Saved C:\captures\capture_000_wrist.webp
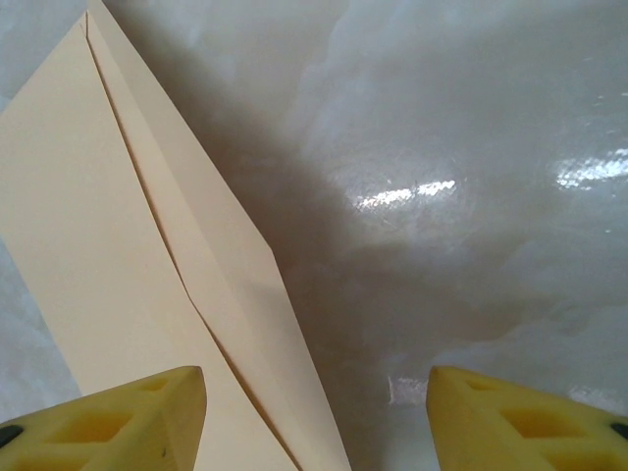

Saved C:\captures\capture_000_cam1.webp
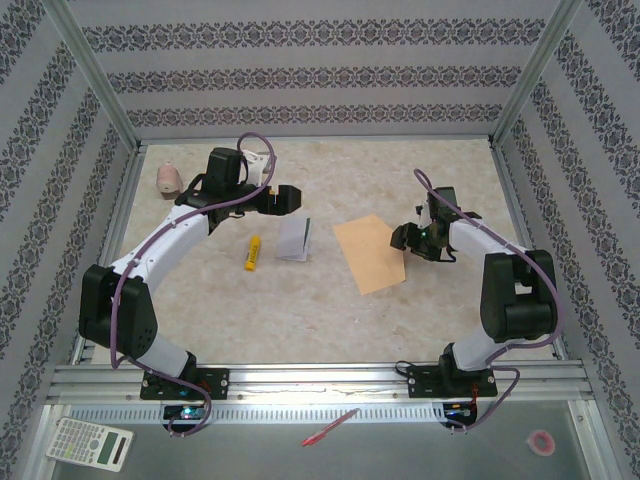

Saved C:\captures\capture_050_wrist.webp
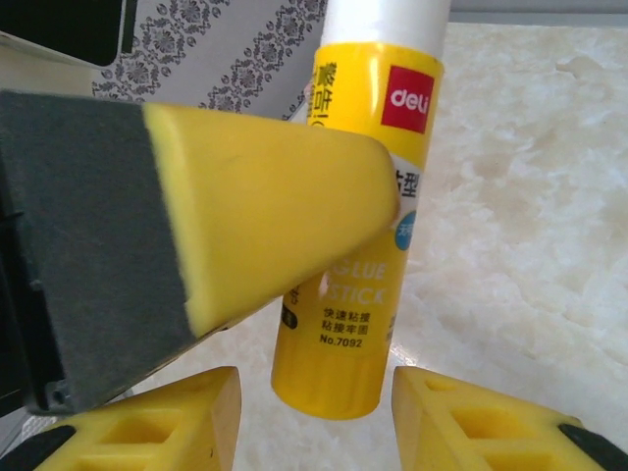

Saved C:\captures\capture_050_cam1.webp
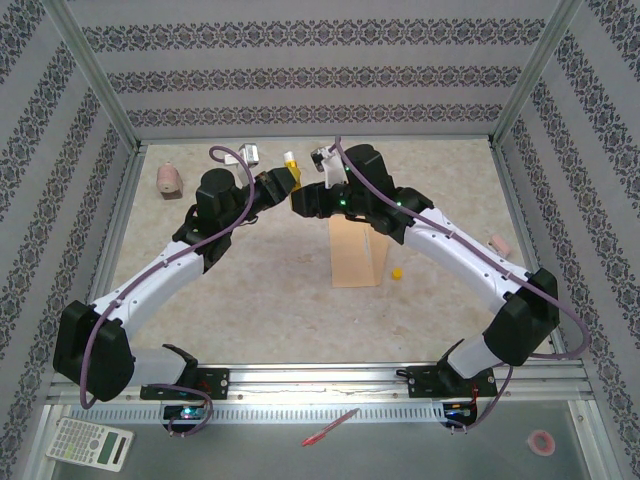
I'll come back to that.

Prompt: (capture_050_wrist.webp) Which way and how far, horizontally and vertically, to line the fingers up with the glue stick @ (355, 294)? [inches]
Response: right: 0.3 and up: 1.3

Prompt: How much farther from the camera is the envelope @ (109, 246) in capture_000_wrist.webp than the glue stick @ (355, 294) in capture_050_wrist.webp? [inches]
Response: 3.4

